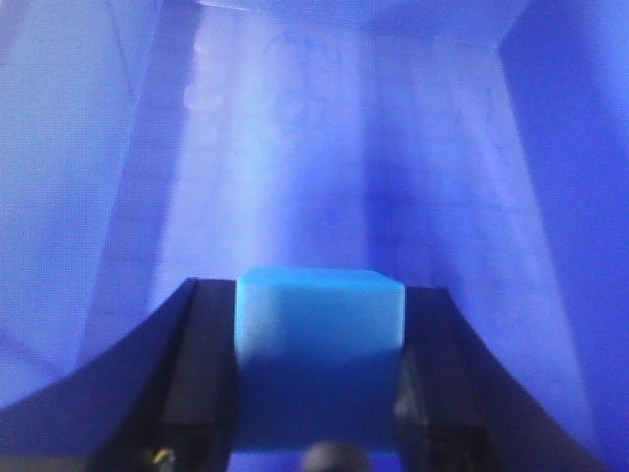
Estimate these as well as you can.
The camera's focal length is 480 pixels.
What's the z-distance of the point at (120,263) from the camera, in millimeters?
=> Estimated at 304 millimeters.
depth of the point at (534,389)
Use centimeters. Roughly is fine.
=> Roughly 31 centimeters.
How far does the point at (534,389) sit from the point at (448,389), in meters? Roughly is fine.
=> Roughly 0.27 meters in a straight line.
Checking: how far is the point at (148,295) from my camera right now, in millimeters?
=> Approximately 296 millimeters.
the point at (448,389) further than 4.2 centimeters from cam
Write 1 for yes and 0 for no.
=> 1
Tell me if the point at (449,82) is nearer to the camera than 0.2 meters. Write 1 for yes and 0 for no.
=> 0
